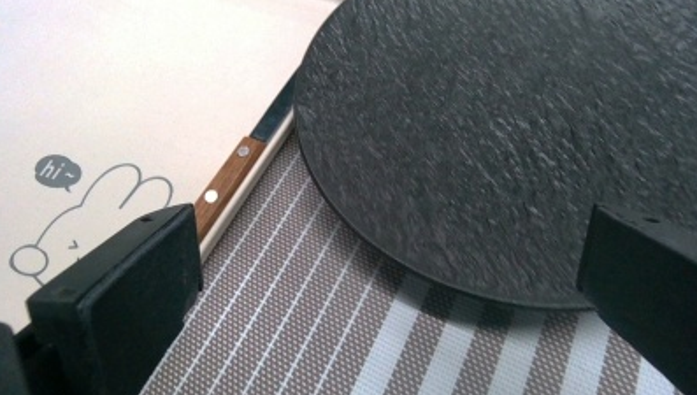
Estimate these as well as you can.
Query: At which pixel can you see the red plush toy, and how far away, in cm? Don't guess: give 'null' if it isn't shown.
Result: null
Query: At which pixel can you see a striped mat, and how far away, in cm? Don't guess: give 'null' if it isn't shown.
Result: (x=332, y=334), 15.9 cm
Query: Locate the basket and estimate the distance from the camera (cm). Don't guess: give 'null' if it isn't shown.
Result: null
Query: Give the 3D distance separating pixel (x=622, y=146) and the wooden handle at (x=230, y=178). Don't guess: give 'null' if it isn't shown.
Result: about 18.1 cm
